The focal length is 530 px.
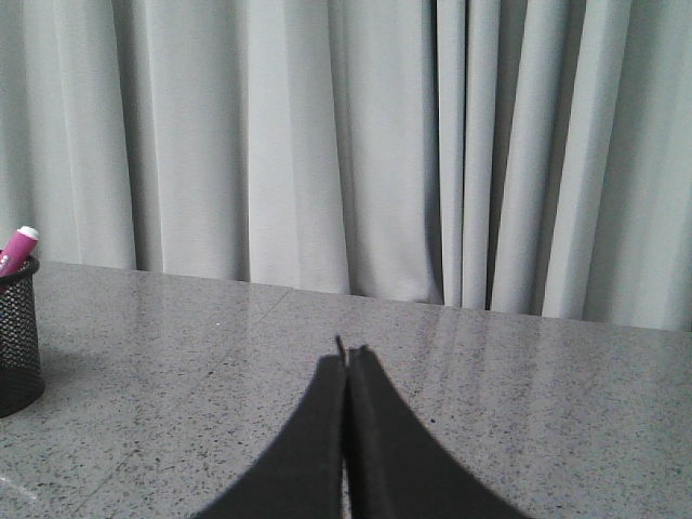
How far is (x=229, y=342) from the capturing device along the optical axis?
0.494 metres

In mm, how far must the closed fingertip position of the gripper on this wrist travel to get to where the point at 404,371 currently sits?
345

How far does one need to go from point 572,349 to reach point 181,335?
0.374 m

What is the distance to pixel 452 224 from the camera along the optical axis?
620 mm

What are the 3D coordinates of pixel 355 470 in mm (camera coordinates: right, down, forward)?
(1, 35, 83)

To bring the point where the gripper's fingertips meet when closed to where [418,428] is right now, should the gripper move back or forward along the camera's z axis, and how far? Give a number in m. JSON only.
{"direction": "back", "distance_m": 0.036}

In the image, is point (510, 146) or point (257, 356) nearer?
point (257, 356)

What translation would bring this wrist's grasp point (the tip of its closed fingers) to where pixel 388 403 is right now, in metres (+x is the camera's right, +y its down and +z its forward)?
(0.006, -0.006, -0.028)

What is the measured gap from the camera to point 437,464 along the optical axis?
72mm

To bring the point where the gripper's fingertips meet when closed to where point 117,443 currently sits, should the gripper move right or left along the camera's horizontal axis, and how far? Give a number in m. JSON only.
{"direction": "left", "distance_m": 0.146}

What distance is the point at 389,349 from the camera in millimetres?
494

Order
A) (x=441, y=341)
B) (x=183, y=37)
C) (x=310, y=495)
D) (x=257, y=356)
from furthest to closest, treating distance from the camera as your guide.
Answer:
(x=183, y=37)
(x=441, y=341)
(x=257, y=356)
(x=310, y=495)

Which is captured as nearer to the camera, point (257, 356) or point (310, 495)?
point (310, 495)

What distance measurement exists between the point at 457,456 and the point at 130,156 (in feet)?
1.887

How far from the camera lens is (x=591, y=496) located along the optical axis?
30.8cm

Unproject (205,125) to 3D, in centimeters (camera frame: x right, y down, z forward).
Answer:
(-17.8, -15.1, 65.7)

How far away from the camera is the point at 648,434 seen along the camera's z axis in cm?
37.4

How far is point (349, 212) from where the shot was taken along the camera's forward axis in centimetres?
66.5

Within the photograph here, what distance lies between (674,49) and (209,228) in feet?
1.829

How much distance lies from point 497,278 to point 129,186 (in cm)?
48.2

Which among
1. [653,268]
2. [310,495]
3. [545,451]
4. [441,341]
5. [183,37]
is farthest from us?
[183,37]

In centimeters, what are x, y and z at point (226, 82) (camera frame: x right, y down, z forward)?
(-15.2, -20.4, 65.5)

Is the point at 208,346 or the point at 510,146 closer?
the point at 208,346

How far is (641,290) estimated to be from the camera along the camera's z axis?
1.977ft

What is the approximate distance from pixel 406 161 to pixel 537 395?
0.322 metres

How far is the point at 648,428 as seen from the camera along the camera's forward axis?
14.96 inches

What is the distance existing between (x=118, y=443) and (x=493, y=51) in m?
0.501
